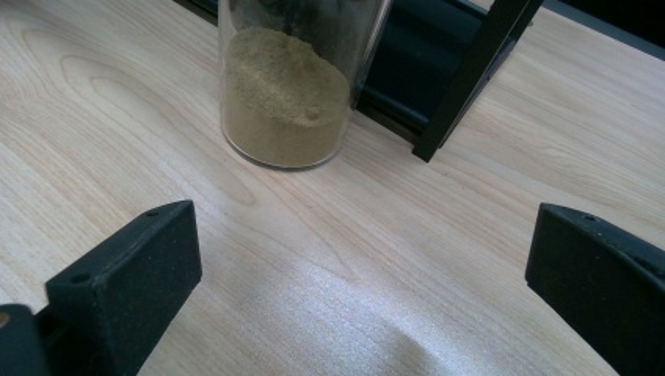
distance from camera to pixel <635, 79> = 0.22 metres.
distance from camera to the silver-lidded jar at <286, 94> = 0.09 metres.
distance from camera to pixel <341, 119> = 0.10 metres.
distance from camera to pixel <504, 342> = 0.09 metres.
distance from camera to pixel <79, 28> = 0.13 metres.
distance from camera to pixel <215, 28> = 0.15 metres.
